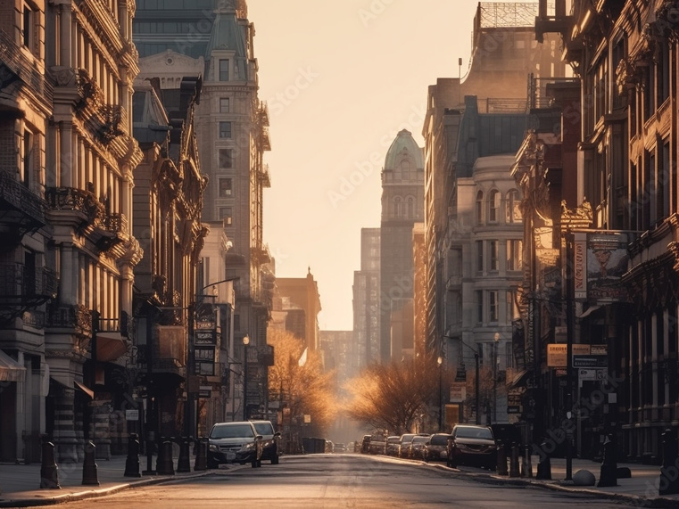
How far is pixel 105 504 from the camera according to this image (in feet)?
89.7

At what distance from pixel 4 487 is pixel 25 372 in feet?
64.4

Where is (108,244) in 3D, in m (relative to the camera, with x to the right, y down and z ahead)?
(-9.63, -0.41, 64.75)

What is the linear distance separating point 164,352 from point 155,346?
1.63 m

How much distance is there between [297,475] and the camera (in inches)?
1804

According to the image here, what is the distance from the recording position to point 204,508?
2571 centimetres

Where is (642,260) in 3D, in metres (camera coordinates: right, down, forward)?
(11.06, 0.23, 56.91)

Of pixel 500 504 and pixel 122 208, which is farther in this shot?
pixel 122 208

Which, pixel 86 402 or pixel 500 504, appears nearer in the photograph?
pixel 500 504

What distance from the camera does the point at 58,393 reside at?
2289 inches

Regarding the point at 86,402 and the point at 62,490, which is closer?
the point at 62,490

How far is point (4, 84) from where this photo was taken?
4633 cm

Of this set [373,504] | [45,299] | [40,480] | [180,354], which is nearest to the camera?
[373,504]

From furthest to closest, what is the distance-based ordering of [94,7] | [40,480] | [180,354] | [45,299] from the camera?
[180,354], [94,7], [45,299], [40,480]

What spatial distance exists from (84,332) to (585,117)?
2790 cm

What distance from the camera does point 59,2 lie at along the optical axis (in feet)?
186

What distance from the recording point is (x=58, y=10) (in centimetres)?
5702

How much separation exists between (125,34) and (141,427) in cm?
2044

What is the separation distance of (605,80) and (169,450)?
3134 centimetres

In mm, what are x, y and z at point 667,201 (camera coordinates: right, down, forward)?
(11538, -1881, 54855)

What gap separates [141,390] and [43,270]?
25.6 metres

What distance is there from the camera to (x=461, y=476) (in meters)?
49.1

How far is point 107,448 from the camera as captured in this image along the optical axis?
2669 inches
